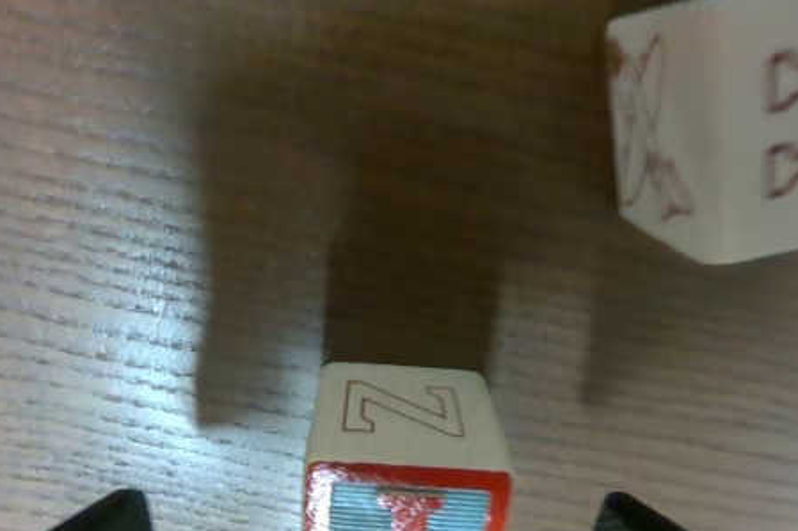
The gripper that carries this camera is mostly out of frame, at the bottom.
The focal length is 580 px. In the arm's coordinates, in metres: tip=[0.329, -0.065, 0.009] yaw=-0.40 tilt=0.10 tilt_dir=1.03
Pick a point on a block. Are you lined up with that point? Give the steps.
Block: at (407, 475)
Spot straight below the gripper: (361, 520)
Offset right in the picture ≈ 0.006 m
Offset up in the picture ≈ 0.016 m
Picture right, in the arm's axes = (cos(yaw), sin(yaw)) = (cos(-0.40), sin(-0.40)) = (0.921, -0.389)
Picture up, in the arm's axes = (-sin(yaw), cos(yaw)) = (0.389, 0.921)
Move = offset right × picture right + offset up × picture up = 0.006 × (0.921, -0.389) + 0.016 × (0.389, 0.921) = (0.012, 0.012) m
Target = tip + move = (0.329, -0.065) + (0.012, 0.012) = (0.341, -0.053) m
Length of the move = √(0.012² + 0.012²) = 0.017 m
Lined up (within 0.02 m)? 0.017 < 0.02, so yes
